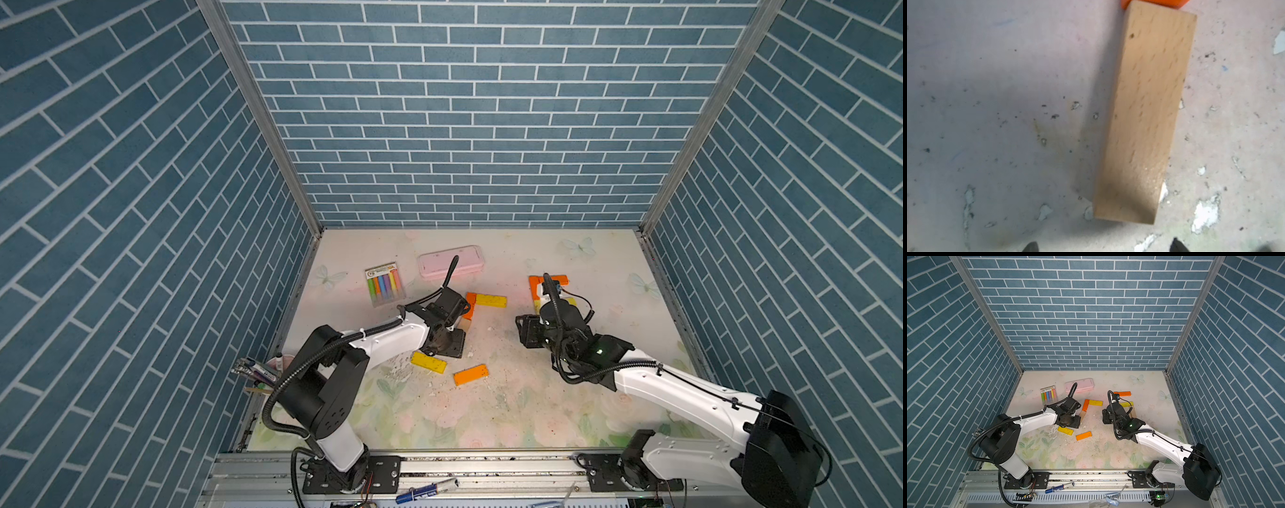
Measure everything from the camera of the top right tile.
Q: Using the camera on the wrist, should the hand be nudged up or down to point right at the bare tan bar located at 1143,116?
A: Up.
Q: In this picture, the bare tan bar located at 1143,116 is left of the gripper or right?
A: Right.
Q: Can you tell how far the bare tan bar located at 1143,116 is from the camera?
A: 9.2cm.
